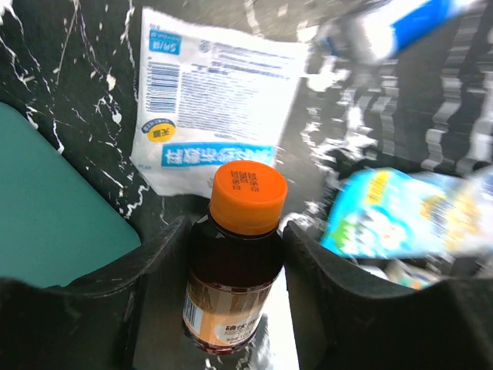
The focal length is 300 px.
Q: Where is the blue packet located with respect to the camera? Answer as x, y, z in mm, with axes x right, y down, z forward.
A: (106, 19, 214)
